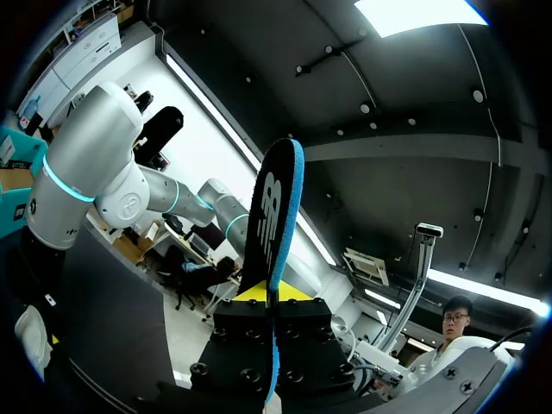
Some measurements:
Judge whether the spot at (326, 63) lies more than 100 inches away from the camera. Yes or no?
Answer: no
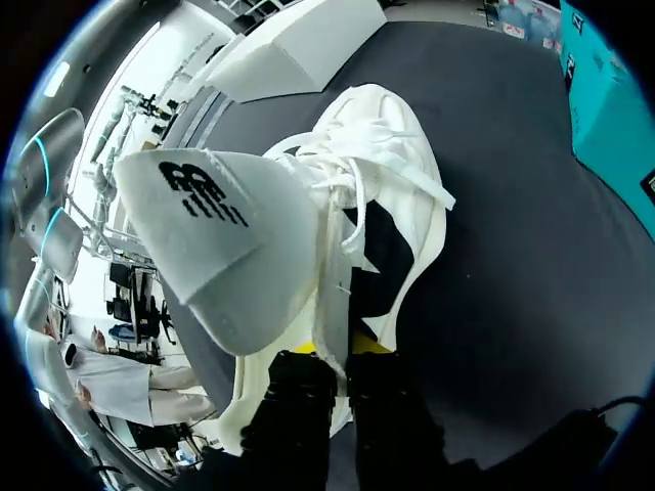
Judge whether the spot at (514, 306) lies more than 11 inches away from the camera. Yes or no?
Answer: no
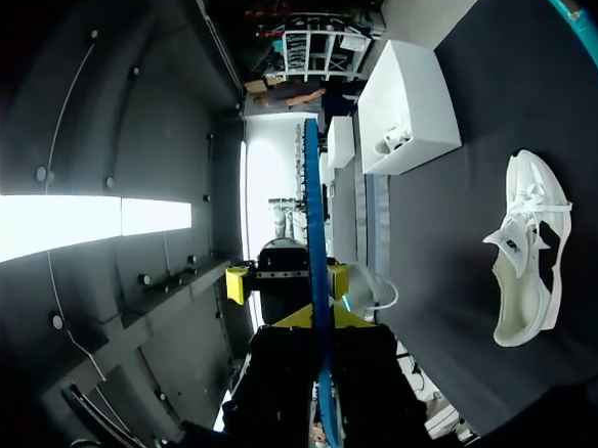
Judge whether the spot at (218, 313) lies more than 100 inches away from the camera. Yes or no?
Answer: yes
